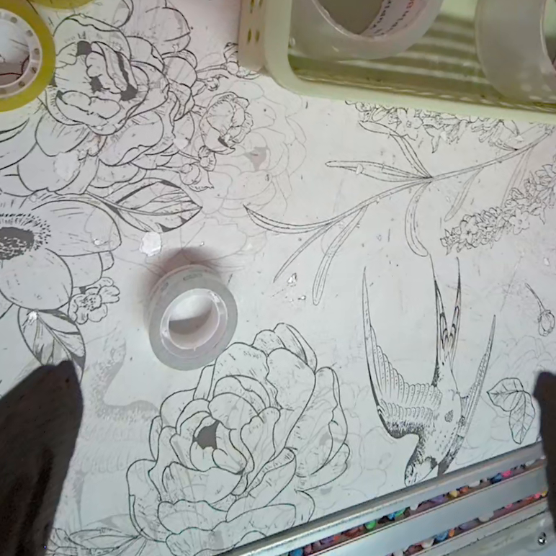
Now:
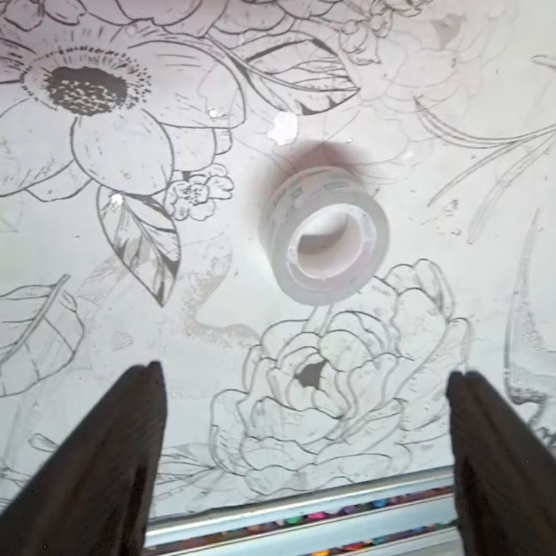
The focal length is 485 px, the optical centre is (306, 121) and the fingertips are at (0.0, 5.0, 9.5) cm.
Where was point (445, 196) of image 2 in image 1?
[285, 271]
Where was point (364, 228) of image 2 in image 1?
[218, 305]
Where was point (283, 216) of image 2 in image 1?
[154, 306]
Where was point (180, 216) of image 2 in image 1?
[81, 320]
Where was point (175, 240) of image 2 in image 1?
[80, 339]
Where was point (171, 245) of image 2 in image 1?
[77, 344]
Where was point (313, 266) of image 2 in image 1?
[187, 341]
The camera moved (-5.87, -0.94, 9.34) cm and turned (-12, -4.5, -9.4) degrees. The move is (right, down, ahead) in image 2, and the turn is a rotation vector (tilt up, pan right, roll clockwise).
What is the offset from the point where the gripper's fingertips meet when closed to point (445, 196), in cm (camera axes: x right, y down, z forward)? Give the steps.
Same point in image 1: (285, 271)
Lens distortion: small
Corrected for the turn = (285, 271) rotated by (12, 4.5, 9.4) degrees = (308, 163)
Shift in x = 308 − 445 = -137 px
Pixels from centre = 308 − 306 = 2 px
Depth = (focal length × move right − pixels from centre × move ahead) / shift = (485 × (-5.87) − 2 × 9.34) / (-137) = (-2846.95 − 18.68) / (-137) = -2865.63 / (-137) = 20.9 cm
Right of the camera ≈ 6.0 cm
Down from the camera ≈ 3.0 cm
Offset = (right, down, depth) − fingertips = (6.0, 3.0, 20.9) − (0.0, 5.0, 9.5) = (6.0, -2.0, 11.4) cm
If I closed now, would that point be between the fingertips? no
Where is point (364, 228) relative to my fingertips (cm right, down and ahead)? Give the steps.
Same point in image 1: (218, 305)
Lens distortion: small
Corrected for the turn = (218, 305) rotated by (12, 4.5, 9.4) degrees = (241, 182)
Shift in x = 241 − 364 = -123 px
Pixels from centre = 241 − 306 = -65 px
Depth = (focal length × move right − pixels from centre × move ahead) / shift = (485 × (-5.87) − (-65) × 9.34) / (-123) = (-2846.95 − (-607.1)) / (-123) = -2239.85 / (-123) = 18.2 cm
Right of the camera ≈ 2.2 cm
Down from the camera ≈ 3.8 cm
Offset = (right, down, depth) − fingertips = (2.2, 3.8, 18.2) − (0.0, 5.0, 9.5) = (2.2, -1.2, 8.7) cm
If I closed now, would that point be between the fingertips? no
